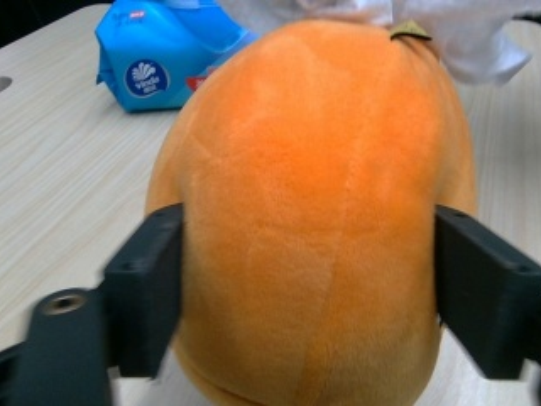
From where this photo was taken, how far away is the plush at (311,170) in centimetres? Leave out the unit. 7.6
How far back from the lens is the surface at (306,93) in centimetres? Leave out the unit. 8.3
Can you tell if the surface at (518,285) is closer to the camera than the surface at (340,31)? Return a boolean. True
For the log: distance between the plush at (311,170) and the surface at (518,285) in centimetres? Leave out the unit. 4.3
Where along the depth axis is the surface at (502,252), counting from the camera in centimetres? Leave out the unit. 7.1
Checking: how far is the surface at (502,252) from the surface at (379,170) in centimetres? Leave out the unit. 2.9
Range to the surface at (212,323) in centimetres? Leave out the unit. 8.0
